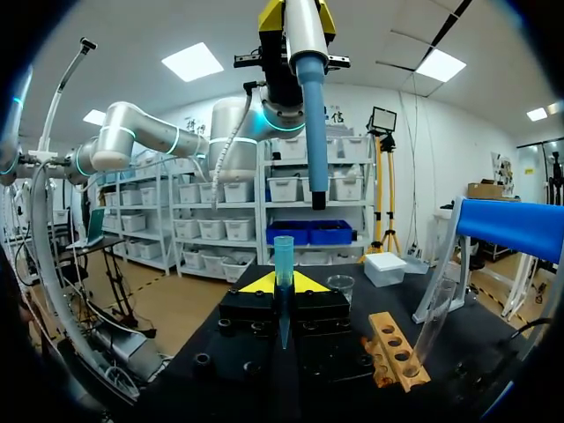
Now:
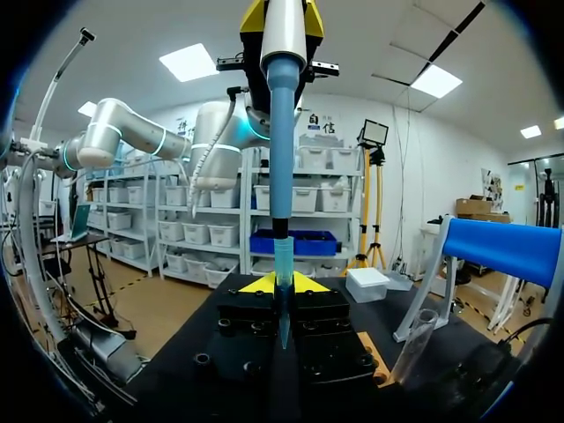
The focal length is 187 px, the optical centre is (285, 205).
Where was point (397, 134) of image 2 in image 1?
[406, 120]
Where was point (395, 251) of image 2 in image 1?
[409, 238]
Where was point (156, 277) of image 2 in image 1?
[174, 275]
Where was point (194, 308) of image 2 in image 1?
[213, 303]
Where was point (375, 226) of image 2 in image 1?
[389, 213]
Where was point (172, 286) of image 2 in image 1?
[190, 283]
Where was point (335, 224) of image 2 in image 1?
[349, 212]
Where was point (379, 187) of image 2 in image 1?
[391, 173]
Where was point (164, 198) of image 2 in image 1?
[178, 197]
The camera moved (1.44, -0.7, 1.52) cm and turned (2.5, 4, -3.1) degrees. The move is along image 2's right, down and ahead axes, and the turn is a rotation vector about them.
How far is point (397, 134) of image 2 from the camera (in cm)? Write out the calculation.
Same point in image 1: (406, 120)
Lens distortion: too large to triangulate
Depth by eye ≈ 226.5 cm
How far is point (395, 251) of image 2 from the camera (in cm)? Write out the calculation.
Same point in image 1: (409, 238)
Lens distortion: too large to triangulate
Depth by eye ≈ 226.7 cm
